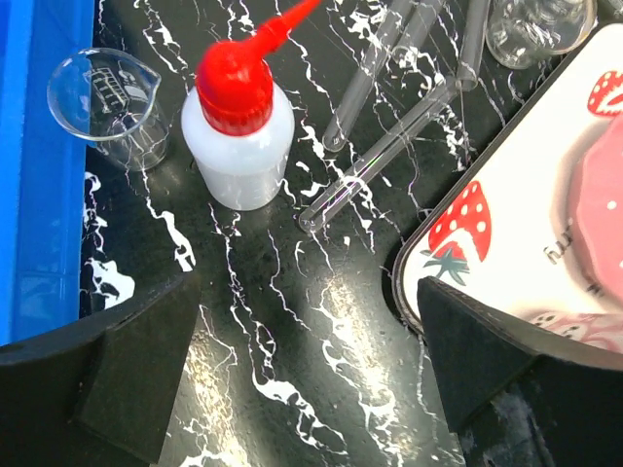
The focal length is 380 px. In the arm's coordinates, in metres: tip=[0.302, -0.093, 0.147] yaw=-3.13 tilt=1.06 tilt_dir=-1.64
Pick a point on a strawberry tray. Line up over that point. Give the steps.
Strawberry tray: at (496, 240)
Going straight down, the gripper lands at: (284, 297)
Offset right in the picture ≈ 0.173 m
Offset up in the picture ≈ 0.048 m
Picture right, in the arm's axes = (cos(yaw), sin(yaw)) = (cos(-3.13), sin(-3.13)) = (-1.000, -0.012)
Picture up, in the arm's axes = (-sin(yaw), cos(yaw)) = (0.012, -1.000)
Move = offset right * picture right + offset up * picture up = 0.173 * (-1.000, -0.012) + 0.048 * (0.012, -1.000) = (-0.172, -0.050) m
Goal = tip + move = (0.302, -0.093) + (-0.172, -0.050) = (0.130, -0.143) m
Length of the move = sqrt((-0.172)^2 + (-0.050)^2) = 0.179 m
Already lined up (within 0.02 m)? 0.179 >= 0.02, so no
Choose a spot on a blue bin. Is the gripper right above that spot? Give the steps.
Blue bin: at (42, 31)
Going straight down, the gripper lands at: (284, 297)
Offset right in the picture ≈ -0.146 m
Offset up in the picture ≈ 0.145 m
Picture right, in the arm's axes = (cos(yaw), sin(yaw)) = (cos(-3.13), sin(-3.13)) = (-1.000, -0.012)
Picture up, in the arm's axes = (-sin(yaw), cos(yaw)) = (0.012, -1.000)
Move = offset right * picture right + offset up * picture up = -0.146 * (-1.000, -0.012) + 0.145 * (0.012, -1.000) = (0.148, -0.143) m
Goal = tip + move = (0.302, -0.093) + (0.148, -0.143) = (0.450, -0.236) m
Length of the move = sqrt(0.148^2 + (-0.143)^2) = 0.206 m
Lined up (within 0.02 m)? 0.206 >= 0.02, so no
